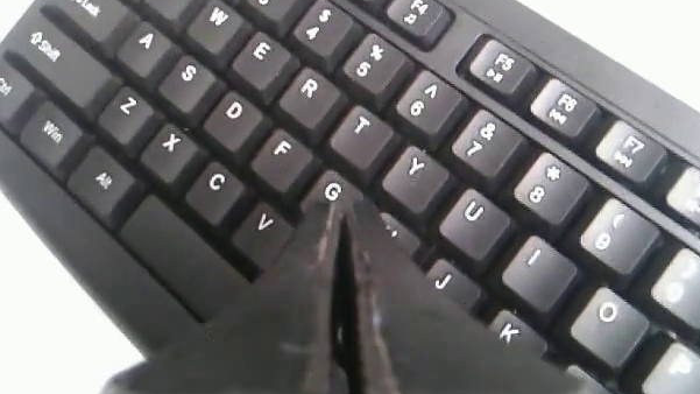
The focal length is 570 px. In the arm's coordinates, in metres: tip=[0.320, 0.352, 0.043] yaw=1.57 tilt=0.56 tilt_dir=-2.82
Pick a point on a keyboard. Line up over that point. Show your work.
Keyboard: pixel (255, 55)
Where the gripper would land: (362, 261)
Offset right in the picture ≈ -0.033 m
Offset up in the picture ≈ 0.058 m
Picture right, in the arm's axes = (cos(yaw), sin(yaw)) = (cos(1.57), sin(1.57)) = (0.001, 1.000)
Picture up, in the arm's axes = (-sin(yaw), cos(yaw)) = (-1.000, 0.001)
Move = offset right × picture right + offset up × picture up = -0.033 × (0.001, 1.000) + 0.058 × (-1.000, 0.001) = (-0.058, -0.033) m
Goal = tip + move = (0.320, 0.352) + (-0.058, -0.033) = (0.262, 0.319) m
Distance to move = √((-0.058)² + (-0.033)²) = 0.067 m
Lined up before the move (within 0.02 m)? 0.067 ≥ 0.02, so no
